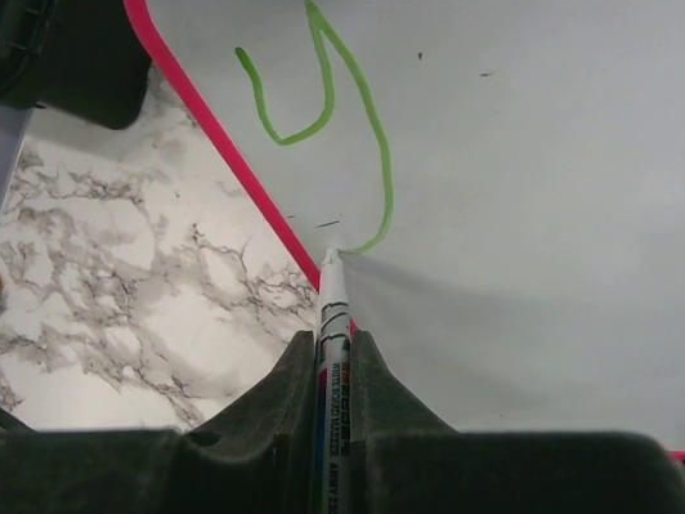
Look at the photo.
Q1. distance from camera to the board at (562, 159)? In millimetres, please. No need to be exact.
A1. ~148 millimetres

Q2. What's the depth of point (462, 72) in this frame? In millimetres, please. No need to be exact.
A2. ~141 millimetres

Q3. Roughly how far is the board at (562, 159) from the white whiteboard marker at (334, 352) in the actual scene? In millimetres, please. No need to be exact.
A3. ~89 millimetres

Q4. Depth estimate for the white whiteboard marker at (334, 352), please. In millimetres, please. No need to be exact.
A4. ~119 millimetres

